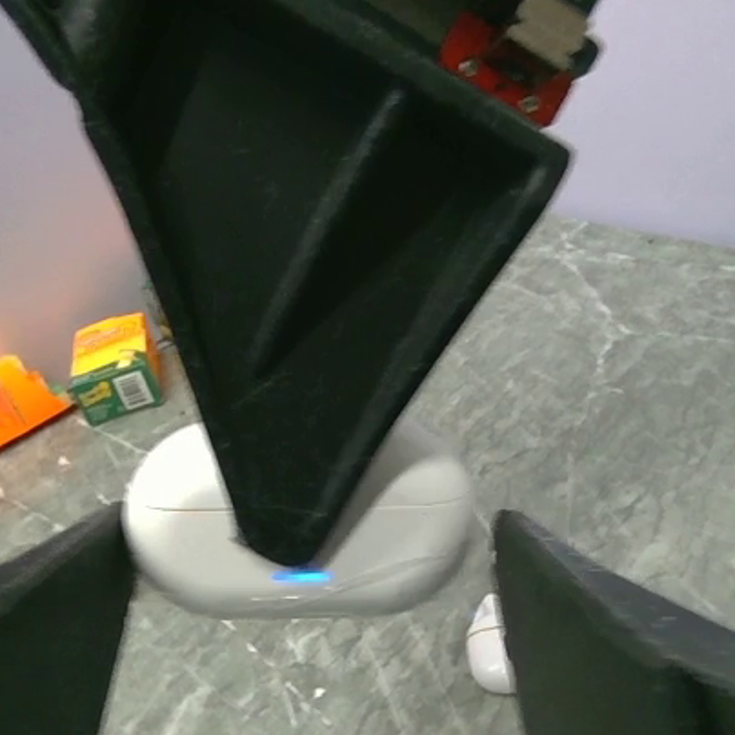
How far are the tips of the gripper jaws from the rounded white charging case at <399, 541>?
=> Around 24 mm.
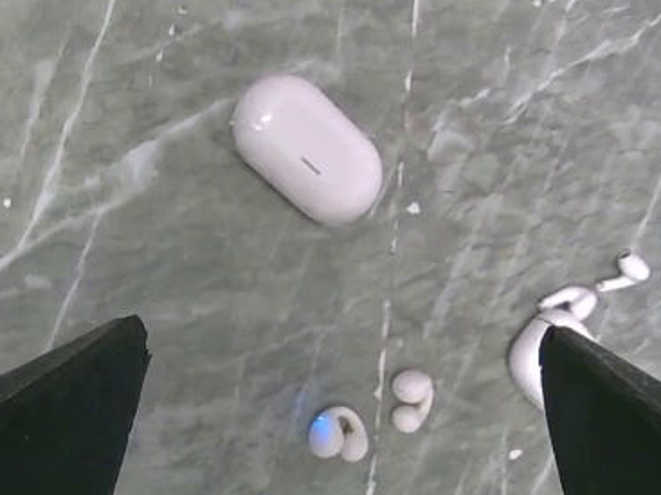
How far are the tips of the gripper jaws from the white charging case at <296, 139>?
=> Around 132 mm.
